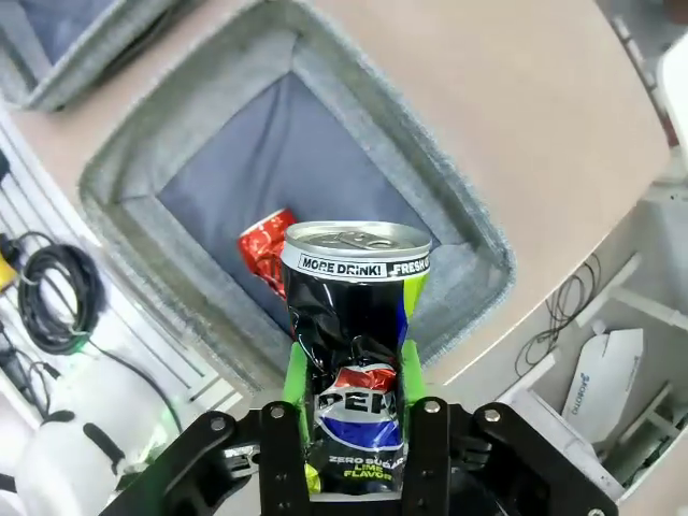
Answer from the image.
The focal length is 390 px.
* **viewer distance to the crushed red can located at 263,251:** 0.283 m
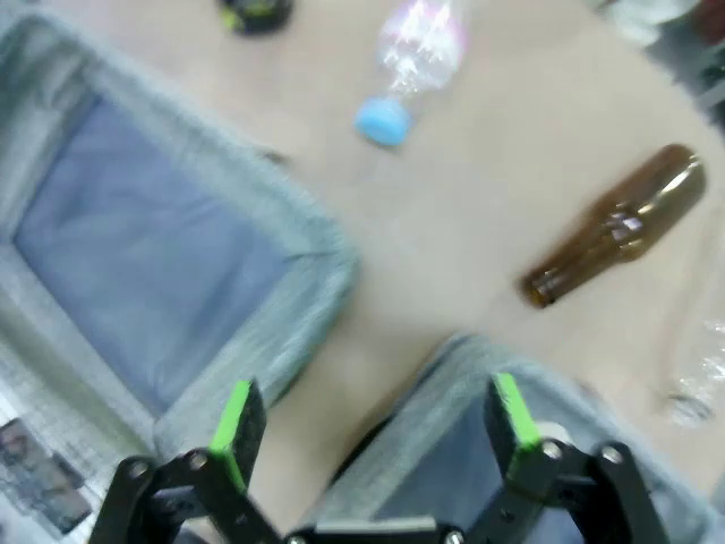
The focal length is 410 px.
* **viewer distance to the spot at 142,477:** 0.082 m
